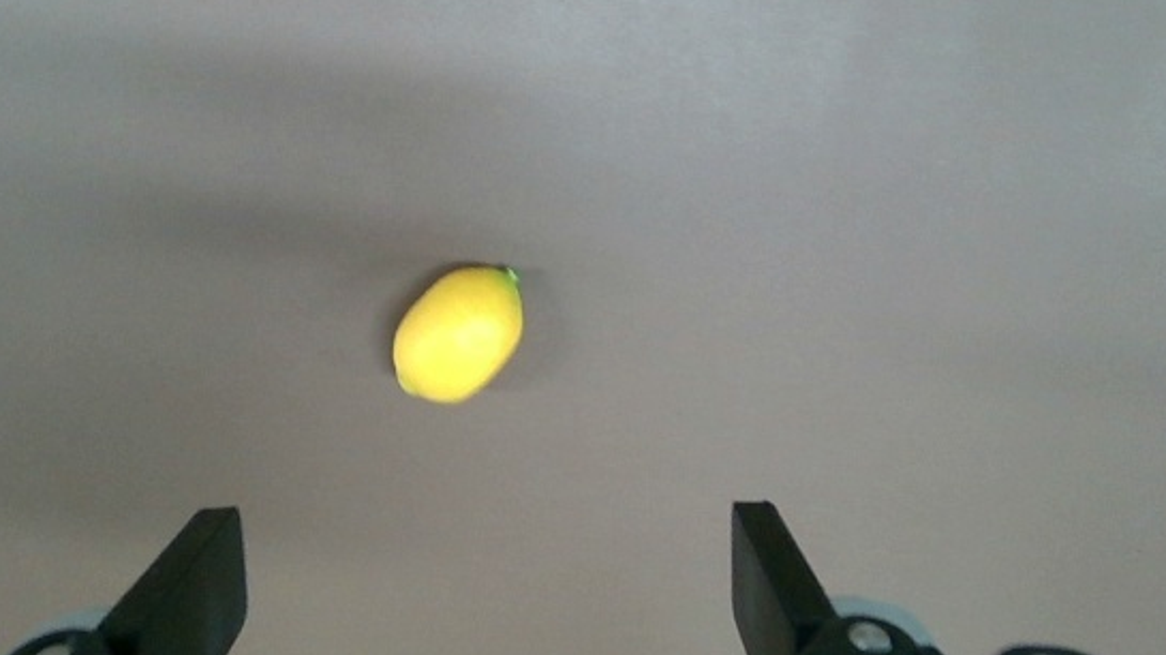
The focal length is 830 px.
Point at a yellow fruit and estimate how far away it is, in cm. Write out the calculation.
Position in the image: (461, 332)
Endpoints: (457, 268), (457, 401)
Size in pixels = 401 - 268 = 133 px
Actual size ≈ 7.5 cm
Depth = focal length × actual size / size in pixels = 830 × 7.5 / 133 = 46.8 cm
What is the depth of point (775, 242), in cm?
50.7
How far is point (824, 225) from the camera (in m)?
0.506
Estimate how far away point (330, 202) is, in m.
0.493
